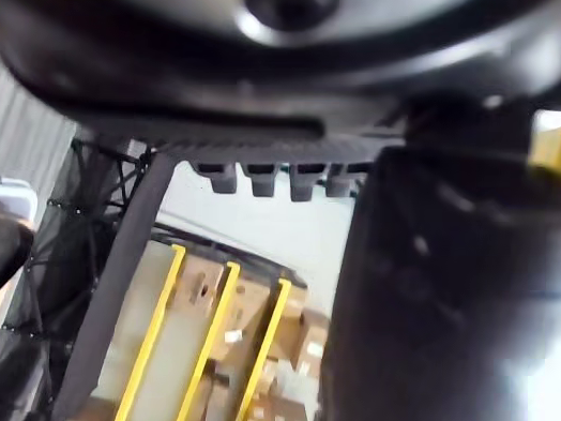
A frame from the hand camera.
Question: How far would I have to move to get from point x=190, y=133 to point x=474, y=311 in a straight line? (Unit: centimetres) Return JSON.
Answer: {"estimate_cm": 5.9}

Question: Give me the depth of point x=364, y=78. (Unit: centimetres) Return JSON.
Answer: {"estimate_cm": 5.2}

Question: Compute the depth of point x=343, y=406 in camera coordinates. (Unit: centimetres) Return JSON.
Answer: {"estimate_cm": 6.3}

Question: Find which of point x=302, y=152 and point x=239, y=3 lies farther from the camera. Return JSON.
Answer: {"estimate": "point x=302, y=152"}

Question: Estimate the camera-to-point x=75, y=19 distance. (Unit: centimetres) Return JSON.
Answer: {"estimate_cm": 4.6}

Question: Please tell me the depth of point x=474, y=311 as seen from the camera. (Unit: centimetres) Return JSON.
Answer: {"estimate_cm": 5.1}

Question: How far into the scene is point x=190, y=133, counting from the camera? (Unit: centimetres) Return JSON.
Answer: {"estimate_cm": 6.2}

